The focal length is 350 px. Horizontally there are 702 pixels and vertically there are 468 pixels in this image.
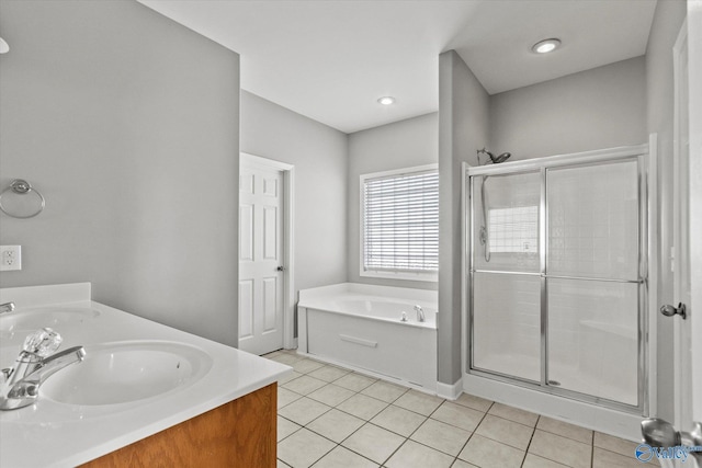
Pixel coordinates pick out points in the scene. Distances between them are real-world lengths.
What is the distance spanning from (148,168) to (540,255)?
2750 mm

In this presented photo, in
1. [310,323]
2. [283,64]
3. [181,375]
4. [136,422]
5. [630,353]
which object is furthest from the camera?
[310,323]

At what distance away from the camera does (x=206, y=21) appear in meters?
2.30

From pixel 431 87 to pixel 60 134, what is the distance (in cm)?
285

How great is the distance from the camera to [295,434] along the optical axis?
217 centimetres

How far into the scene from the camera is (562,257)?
2.51 metres

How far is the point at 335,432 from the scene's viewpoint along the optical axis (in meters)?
2.19

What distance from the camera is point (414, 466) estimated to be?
1.87 meters

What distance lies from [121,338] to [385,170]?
348 cm

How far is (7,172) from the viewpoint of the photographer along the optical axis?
1583 millimetres

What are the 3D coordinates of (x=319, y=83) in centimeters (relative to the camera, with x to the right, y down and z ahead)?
(-29, -140, 322)

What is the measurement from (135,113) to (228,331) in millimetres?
1581

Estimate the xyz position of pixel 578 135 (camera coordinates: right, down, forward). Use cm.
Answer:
(200, -87, 304)

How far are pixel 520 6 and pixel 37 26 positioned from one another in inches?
106

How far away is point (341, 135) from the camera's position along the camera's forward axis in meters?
4.57

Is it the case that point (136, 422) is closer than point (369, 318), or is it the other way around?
point (136, 422)

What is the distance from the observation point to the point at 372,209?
4.43 meters

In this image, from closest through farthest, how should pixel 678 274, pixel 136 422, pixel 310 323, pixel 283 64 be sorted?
1. pixel 136 422
2. pixel 678 274
3. pixel 283 64
4. pixel 310 323

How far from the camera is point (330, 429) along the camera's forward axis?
7.32 ft

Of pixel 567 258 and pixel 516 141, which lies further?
pixel 516 141

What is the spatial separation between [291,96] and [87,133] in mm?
2047

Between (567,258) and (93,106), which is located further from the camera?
(567,258)

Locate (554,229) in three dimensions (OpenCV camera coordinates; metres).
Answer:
(1.49, -0.03, 2.54)
